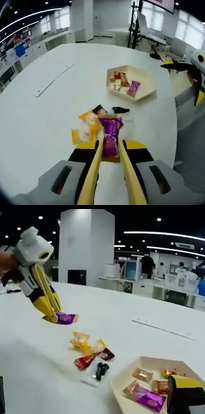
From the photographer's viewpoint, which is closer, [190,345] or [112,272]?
[190,345]

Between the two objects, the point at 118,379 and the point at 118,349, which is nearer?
the point at 118,379

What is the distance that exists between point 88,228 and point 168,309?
8.899ft

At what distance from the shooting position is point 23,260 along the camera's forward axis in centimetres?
25.5

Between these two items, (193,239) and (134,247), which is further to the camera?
(134,247)

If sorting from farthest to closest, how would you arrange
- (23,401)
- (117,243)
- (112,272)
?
(117,243), (112,272), (23,401)

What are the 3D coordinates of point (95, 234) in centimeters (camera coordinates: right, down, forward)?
(-10.8, -176.4, 286.6)

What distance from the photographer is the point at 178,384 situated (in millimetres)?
77

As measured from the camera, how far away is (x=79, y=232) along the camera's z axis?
9.425ft

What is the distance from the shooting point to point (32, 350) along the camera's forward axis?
34.0 centimetres

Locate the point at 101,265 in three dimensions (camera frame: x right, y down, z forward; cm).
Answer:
(-1.6, -109.2, 322.5)

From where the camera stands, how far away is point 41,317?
574 millimetres

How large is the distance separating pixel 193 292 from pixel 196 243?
4.352m

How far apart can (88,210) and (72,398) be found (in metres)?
3.466

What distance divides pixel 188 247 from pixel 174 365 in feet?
21.375

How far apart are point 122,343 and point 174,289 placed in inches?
84.46

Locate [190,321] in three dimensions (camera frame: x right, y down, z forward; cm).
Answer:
(48.6, 5.0, 66.9)

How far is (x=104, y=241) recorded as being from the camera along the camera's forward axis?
10.375 ft

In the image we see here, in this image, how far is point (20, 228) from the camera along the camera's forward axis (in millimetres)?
4045

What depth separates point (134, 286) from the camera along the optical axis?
2.515 m

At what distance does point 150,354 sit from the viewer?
37.5 centimetres

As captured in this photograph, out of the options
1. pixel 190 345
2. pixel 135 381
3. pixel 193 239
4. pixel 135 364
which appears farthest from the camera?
pixel 193 239

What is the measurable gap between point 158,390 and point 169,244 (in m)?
6.687
